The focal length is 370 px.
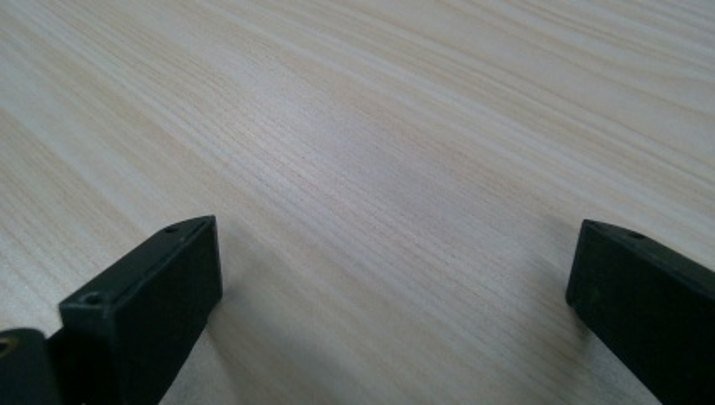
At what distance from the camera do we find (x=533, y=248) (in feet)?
0.355

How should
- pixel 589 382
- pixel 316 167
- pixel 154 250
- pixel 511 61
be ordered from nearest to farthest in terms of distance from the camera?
pixel 154 250 < pixel 589 382 < pixel 316 167 < pixel 511 61

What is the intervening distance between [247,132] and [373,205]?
5.1 centimetres

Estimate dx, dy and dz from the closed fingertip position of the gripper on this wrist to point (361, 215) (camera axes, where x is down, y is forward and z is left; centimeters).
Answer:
(-0.3, 0.1, 0.7)

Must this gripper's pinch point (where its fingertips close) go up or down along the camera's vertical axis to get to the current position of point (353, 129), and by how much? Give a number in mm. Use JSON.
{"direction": "up", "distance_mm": 32}

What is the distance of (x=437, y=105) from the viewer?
13.1 cm

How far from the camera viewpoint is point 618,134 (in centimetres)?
12.6

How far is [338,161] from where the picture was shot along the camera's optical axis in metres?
0.121

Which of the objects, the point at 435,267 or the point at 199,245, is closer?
the point at 199,245

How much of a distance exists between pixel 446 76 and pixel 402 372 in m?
0.103

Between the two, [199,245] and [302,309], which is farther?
[302,309]

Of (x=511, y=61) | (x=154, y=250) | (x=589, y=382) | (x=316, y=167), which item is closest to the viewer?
(x=154, y=250)

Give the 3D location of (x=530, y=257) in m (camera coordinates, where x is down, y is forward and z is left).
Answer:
(0.016, 0.107, -0.051)

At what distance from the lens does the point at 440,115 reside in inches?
5.10

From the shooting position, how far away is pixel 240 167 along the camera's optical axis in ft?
0.395

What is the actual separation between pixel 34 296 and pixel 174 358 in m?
0.070

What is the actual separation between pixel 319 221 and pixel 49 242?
0.267 ft

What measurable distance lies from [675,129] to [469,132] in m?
0.072

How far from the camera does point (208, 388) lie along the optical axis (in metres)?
0.092

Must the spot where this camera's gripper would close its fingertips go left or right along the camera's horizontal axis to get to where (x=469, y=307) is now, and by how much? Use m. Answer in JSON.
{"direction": "right", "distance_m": 0.022}

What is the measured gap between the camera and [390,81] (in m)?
0.136

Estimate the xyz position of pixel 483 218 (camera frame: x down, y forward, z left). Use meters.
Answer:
(0.005, 0.112, -0.039)

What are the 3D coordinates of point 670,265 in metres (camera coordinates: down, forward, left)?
(0.011, 0.063, -0.054)

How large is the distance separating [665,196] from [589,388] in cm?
6.7

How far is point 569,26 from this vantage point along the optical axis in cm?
14.9

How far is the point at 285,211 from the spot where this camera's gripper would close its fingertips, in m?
0.031

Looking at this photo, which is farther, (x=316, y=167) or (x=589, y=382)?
(x=316, y=167)
